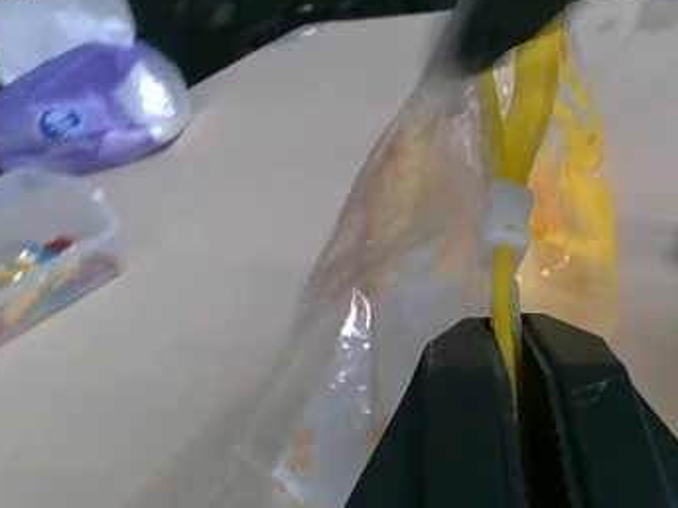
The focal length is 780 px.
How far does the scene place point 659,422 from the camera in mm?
69

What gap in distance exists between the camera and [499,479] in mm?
64

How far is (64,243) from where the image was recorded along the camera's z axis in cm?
43.2

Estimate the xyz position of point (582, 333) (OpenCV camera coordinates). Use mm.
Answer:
(28, 9, 86)

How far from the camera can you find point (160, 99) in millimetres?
572

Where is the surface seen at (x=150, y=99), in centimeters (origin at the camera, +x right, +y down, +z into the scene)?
(-13.0, -10.8, 56.6)

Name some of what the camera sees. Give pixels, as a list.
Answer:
- clear plastic bag [373,272]

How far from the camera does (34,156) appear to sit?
551 mm

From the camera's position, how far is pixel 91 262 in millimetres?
397

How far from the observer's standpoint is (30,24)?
572mm

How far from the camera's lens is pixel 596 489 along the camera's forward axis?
6.2cm
